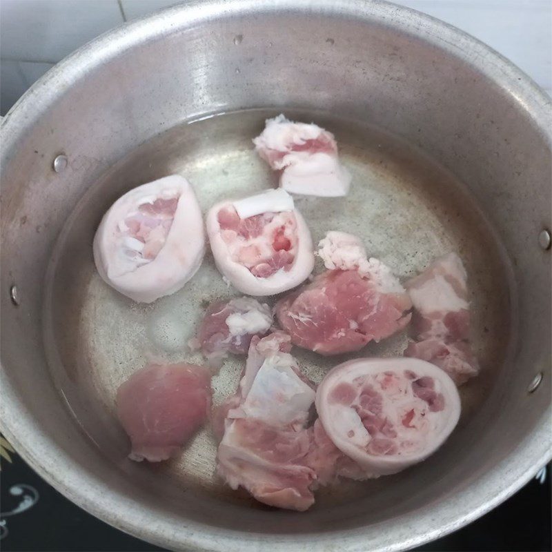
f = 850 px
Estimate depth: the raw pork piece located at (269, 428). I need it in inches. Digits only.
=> 17
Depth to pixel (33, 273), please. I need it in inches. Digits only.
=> 18
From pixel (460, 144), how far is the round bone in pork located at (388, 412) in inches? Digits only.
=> 6
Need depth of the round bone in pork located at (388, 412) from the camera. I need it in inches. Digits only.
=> 17
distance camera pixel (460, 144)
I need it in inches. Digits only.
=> 19
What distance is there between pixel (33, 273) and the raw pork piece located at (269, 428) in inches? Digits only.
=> 6
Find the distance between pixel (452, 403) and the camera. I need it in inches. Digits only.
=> 17
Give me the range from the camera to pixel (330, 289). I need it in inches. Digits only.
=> 18
